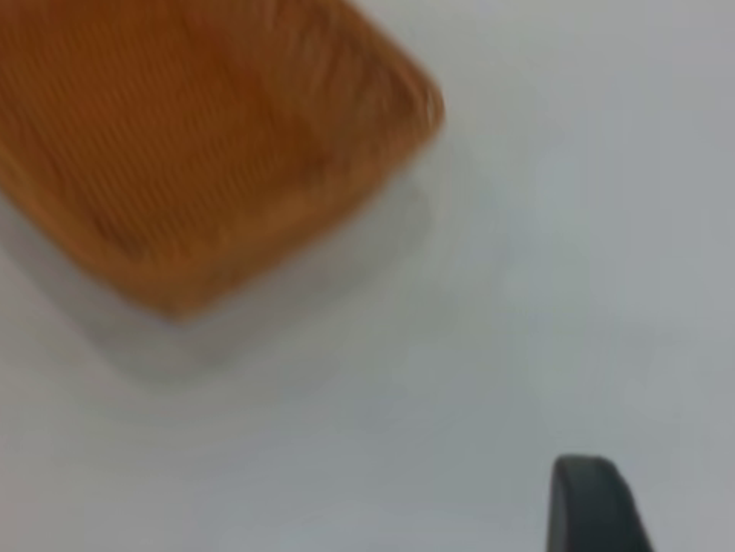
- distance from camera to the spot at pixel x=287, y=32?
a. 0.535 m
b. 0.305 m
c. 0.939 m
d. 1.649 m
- a
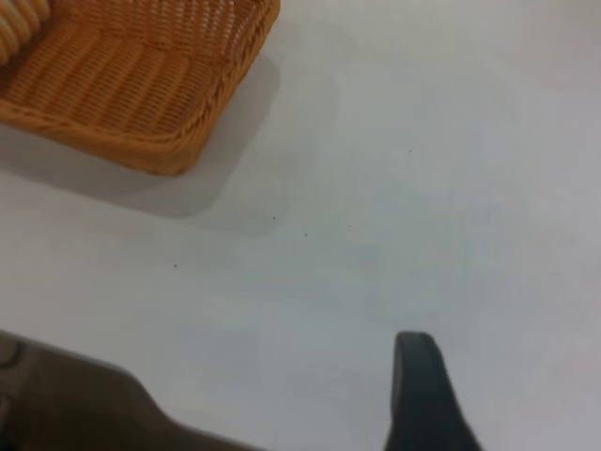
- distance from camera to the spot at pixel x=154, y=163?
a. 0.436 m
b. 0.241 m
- a
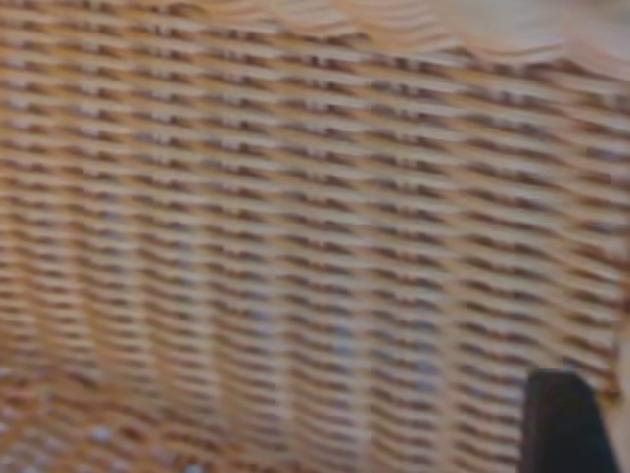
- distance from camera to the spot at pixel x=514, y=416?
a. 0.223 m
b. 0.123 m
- a
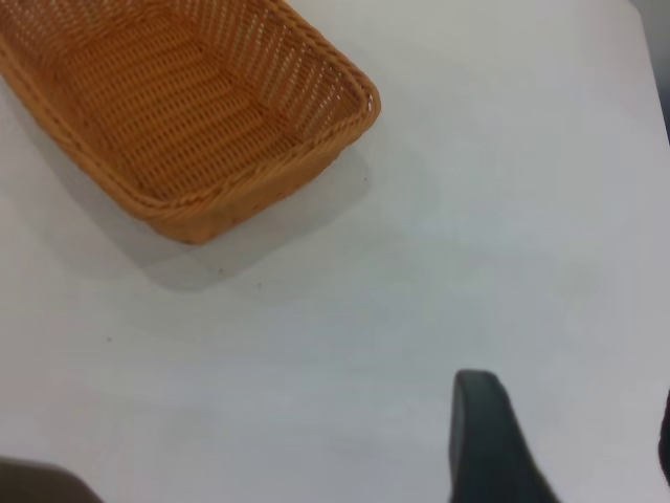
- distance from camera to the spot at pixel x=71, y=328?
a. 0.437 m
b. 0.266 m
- a
